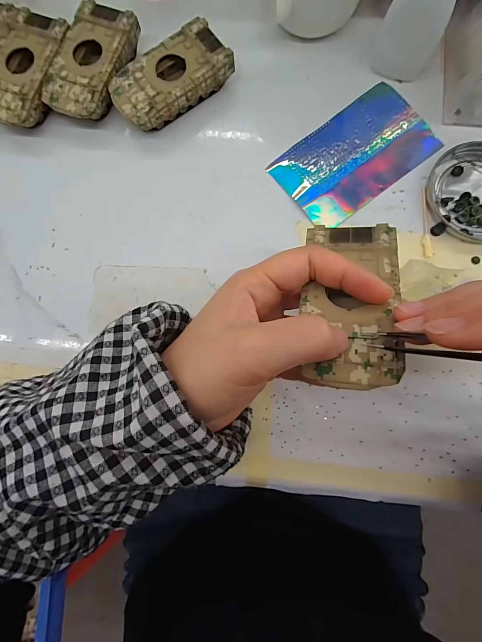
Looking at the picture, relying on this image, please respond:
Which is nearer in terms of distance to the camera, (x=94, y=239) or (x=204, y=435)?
(x=204, y=435)

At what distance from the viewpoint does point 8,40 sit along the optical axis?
25.7 cm

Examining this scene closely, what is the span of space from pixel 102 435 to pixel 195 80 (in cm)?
26.5

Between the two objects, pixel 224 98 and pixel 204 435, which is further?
pixel 224 98

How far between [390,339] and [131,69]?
0.28m

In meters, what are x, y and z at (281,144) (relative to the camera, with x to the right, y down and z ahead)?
(0.034, -0.147, 0.262)

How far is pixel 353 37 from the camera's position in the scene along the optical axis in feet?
0.88

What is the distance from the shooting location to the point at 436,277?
0.21 meters

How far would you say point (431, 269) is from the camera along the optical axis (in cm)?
20.8

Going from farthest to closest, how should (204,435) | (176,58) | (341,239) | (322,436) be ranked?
1. (176,58)
2. (322,436)
3. (341,239)
4. (204,435)

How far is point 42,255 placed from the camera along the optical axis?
0.833 feet

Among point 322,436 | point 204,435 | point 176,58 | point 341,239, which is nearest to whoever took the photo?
point 204,435

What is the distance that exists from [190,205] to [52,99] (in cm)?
14.0

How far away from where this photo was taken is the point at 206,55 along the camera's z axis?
0.810 ft

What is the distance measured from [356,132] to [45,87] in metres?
0.25

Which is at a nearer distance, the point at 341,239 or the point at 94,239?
the point at 341,239

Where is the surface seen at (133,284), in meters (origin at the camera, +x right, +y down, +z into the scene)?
(-0.086, -0.029, 0.248)

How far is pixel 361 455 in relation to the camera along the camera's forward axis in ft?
0.73

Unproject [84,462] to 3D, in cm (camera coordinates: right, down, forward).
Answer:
(-7.0, 6.3, 13.8)

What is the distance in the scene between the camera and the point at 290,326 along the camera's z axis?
12.9 centimetres

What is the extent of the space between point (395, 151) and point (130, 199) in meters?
0.22

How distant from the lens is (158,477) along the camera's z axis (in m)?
0.14

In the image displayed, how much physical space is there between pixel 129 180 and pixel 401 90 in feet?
0.79
